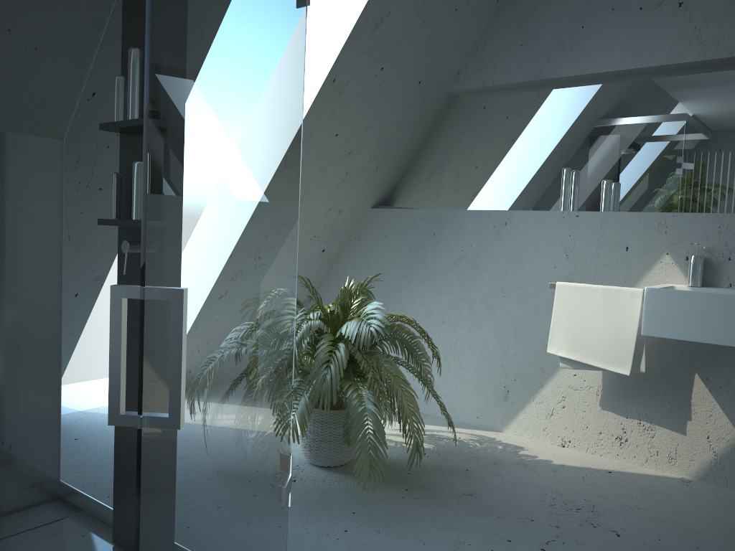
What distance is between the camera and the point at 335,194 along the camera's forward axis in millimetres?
3705

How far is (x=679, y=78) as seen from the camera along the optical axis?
3042mm

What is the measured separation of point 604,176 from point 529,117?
1.78 feet

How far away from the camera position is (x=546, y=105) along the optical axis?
3.45 metres

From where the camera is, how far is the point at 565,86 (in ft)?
11.1

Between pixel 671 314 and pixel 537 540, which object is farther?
pixel 671 314

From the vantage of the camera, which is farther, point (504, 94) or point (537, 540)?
point (504, 94)

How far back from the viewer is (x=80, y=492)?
2365 millimetres

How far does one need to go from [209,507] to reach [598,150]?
2919 mm

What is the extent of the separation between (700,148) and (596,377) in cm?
120

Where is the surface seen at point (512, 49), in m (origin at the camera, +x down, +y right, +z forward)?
(-1.22, 0.78, 3.43)

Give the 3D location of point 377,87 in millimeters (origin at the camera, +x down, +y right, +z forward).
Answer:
(-975, 50, 3294)

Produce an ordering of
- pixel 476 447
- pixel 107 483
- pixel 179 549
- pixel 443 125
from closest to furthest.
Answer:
pixel 179 549
pixel 107 483
pixel 476 447
pixel 443 125

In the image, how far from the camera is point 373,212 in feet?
13.2

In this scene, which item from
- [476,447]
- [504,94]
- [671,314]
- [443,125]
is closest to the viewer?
[671,314]

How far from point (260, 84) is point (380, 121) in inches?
96.4

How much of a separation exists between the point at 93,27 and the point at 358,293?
1.44 m

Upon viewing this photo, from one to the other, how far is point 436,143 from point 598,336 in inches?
61.4

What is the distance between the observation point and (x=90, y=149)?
7.43 feet

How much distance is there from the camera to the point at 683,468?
2.96m

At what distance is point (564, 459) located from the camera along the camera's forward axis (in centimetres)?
313

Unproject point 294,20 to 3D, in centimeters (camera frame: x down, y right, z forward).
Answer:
(-58, -16, 144)

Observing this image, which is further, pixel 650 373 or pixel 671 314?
pixel 650 373
